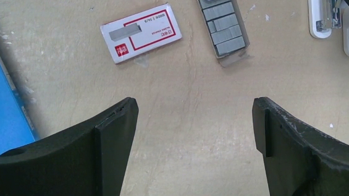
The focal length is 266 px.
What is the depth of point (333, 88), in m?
0.345
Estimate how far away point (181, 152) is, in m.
0.275
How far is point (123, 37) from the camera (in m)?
0.243
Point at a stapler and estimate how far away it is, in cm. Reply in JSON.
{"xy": [320, 0], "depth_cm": 31.9}
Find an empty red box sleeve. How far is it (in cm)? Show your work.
Position in the image: (141, 33)
Opposite edges: (106, 45), (175, 18)
Size in pixels = sqrt((175 - 106)^2 + (45 - 18)^2) = 74 px
True size: about 6.8 cm
Distance from the camera = focal length * true size / size in pixels = 266 * 6.8 / 74 = 24.4 cm
